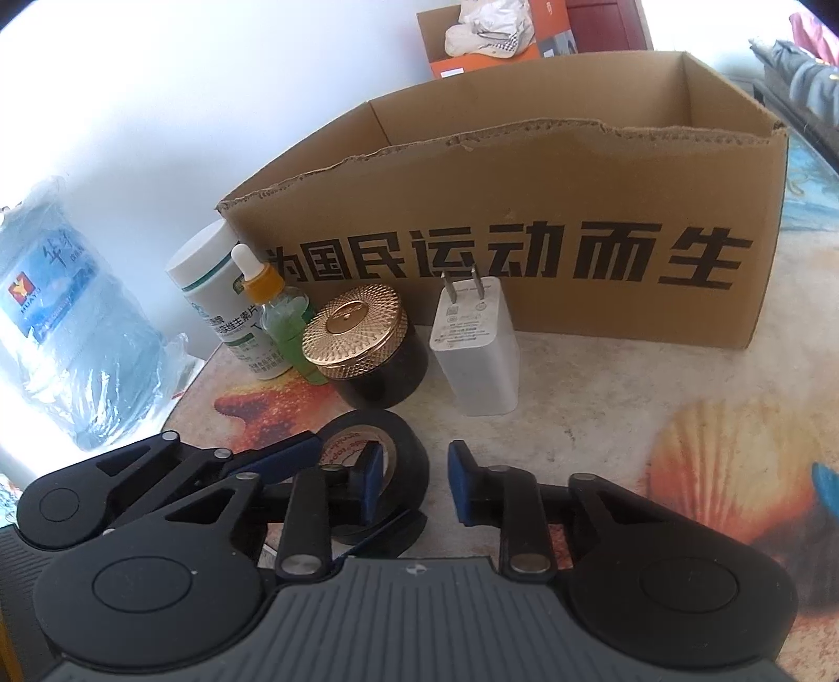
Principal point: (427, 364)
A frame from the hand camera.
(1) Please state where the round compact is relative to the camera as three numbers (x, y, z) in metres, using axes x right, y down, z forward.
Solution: (-0.025, -0.007, 0.177)
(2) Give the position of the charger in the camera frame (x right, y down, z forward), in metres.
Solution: (0.021, -0.006, 0.146)
